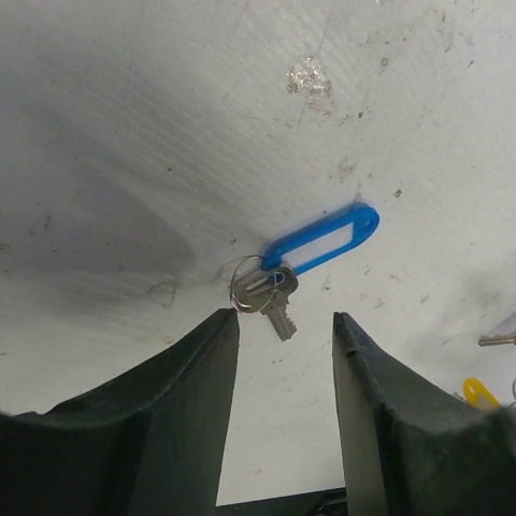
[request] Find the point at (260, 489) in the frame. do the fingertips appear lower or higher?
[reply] Higher.
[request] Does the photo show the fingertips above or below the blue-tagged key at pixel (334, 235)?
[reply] Below.
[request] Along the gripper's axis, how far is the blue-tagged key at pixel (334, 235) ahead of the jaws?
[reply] Roughly 0.039 m.
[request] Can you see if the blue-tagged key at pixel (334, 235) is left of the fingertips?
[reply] No
